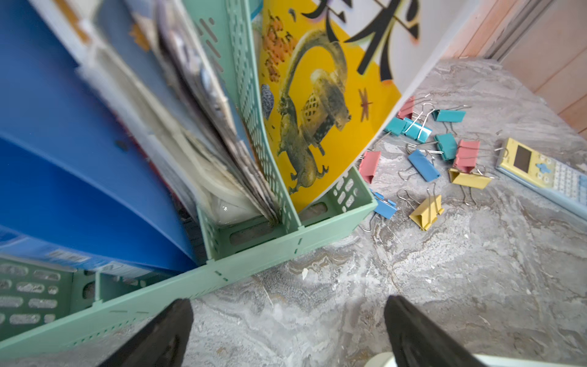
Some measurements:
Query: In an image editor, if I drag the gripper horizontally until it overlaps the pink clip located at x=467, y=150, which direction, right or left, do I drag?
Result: Right
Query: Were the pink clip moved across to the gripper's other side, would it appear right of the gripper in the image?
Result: No
